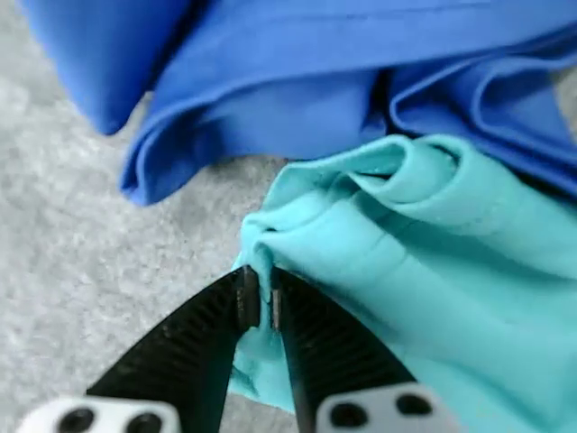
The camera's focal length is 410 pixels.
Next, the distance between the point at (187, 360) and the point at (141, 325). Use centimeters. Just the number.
5.5
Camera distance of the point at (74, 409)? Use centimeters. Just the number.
7.3
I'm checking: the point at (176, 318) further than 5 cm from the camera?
yes
